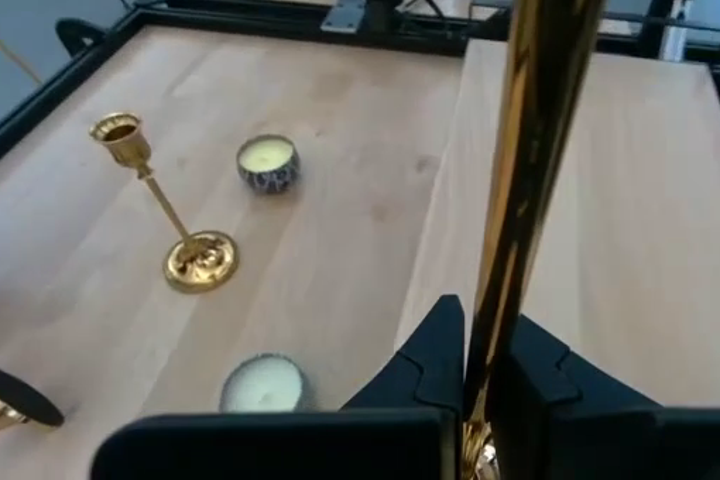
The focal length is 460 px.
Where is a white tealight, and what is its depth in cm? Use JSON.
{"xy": [264, 386], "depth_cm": 32.5}
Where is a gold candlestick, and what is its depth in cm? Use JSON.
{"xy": [201, 259], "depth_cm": 41.6}
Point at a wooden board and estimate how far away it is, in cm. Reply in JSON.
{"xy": [129, 348], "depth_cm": 37.3}
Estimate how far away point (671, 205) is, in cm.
28.1
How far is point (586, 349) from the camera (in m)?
0.221
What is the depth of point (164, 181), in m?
0.490
